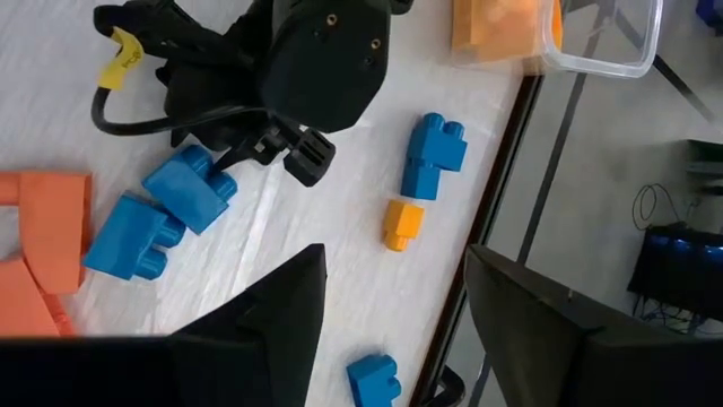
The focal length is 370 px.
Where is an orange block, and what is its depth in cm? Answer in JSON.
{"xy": [402, 219], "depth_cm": 42.7}
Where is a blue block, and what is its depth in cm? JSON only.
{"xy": [139, 227], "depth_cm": 30.4}
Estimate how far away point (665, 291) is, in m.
2.29
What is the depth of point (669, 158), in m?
2.39
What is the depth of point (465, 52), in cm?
44.1
